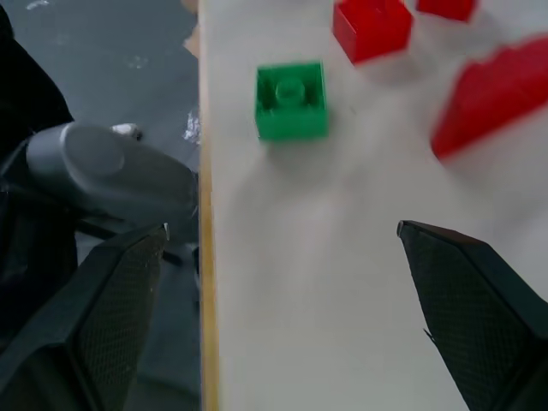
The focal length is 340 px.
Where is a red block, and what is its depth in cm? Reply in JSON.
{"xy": [372, 29], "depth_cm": 18.1}
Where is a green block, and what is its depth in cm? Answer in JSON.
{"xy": [289, 100], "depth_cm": 16.2}
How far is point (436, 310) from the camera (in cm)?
8.3
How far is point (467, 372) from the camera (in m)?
0.071
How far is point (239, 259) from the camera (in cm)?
15.4
